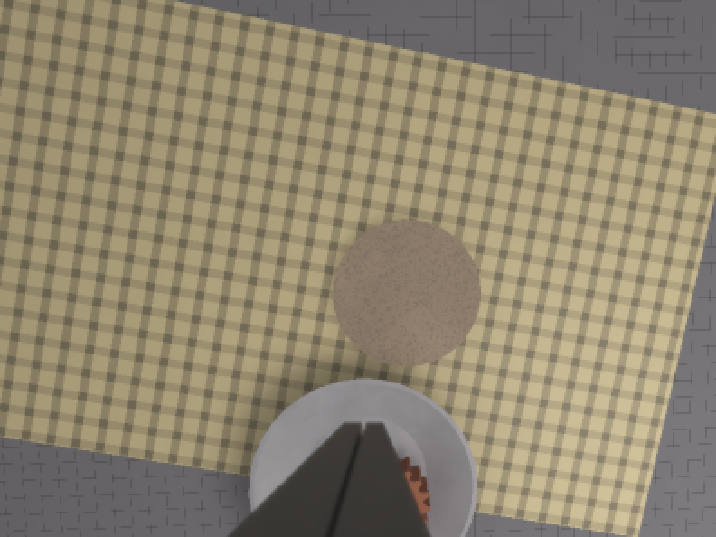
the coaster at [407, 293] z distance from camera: 38.3 cm
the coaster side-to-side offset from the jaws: 0.6 cm right
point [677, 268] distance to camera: 39.5 cm
